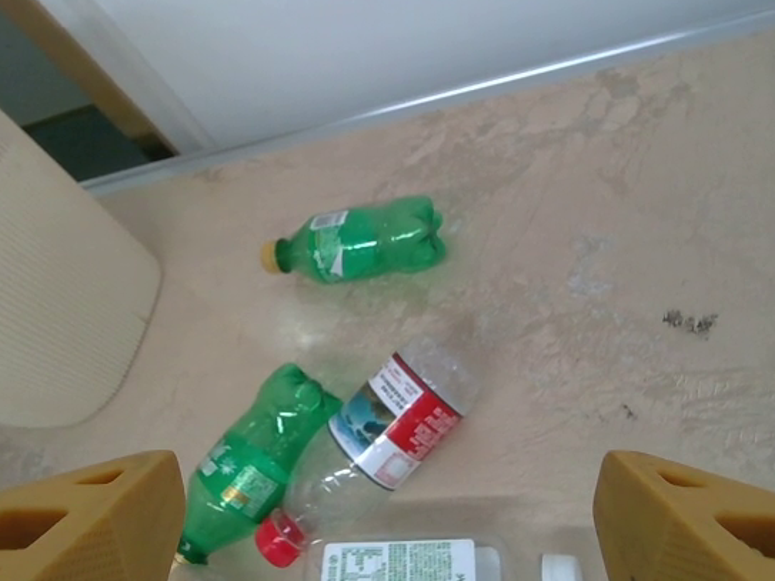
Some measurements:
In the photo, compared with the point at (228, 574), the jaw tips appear higher.
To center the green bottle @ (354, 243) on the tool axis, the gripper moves 29 mm to the left and 107 mm down.
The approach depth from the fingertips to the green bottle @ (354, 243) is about 342 mm.
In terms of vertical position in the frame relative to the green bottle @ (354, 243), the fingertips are further down.
